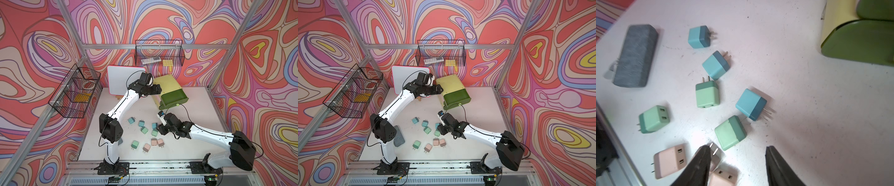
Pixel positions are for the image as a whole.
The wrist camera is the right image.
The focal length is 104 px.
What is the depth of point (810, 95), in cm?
19.4
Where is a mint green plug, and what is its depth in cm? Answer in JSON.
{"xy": [730, 132], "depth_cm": 17.6}
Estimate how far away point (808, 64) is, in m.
0.209
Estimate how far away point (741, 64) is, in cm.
23.5
